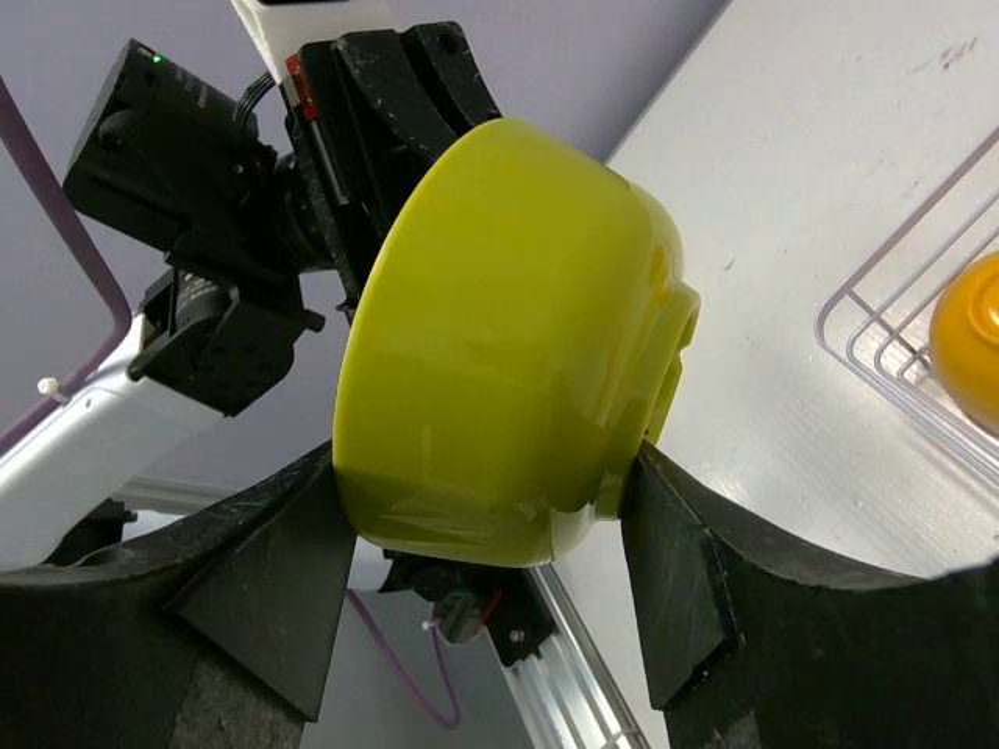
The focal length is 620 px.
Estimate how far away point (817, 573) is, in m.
0.068
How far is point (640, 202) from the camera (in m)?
0.129
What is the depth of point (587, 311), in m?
0.114
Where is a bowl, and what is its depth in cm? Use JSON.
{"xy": [500, 344], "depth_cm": 11.2}
